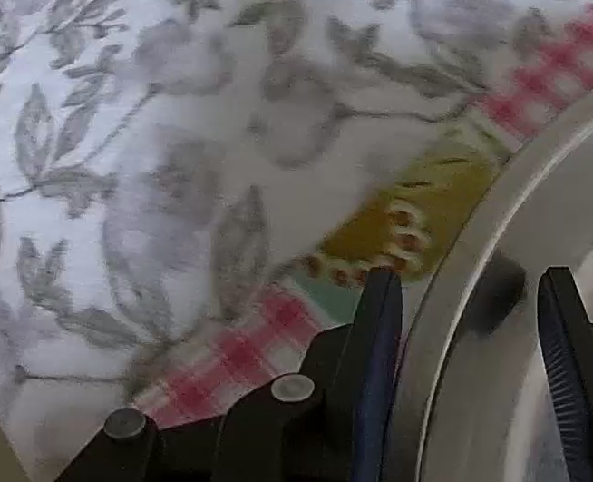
Give me the depth of the point at x=414, y=63. Answer in metres. Round it. 0.27m
Depth reading at the point at x=507, y=368 in metres? Round it. 0.12m
What distance is the point at x=357, y=364 from the camera at in metres? Round it. 0.09m
Can you tell how far the point at x=450, y=231 is from the camera in metres? Round it. 0.23m
how far apart the point at x=507, y=368 and the point at x=357, y=364
Answer in metres. Round it. 0.05m
Depth estimate for the point at x=456, y=122, please. Answer in metres. Round it. 0.25m
Give the depth of the point at x=22, y=127 relative to the camera. Answer in metres. Round it. 0.28m
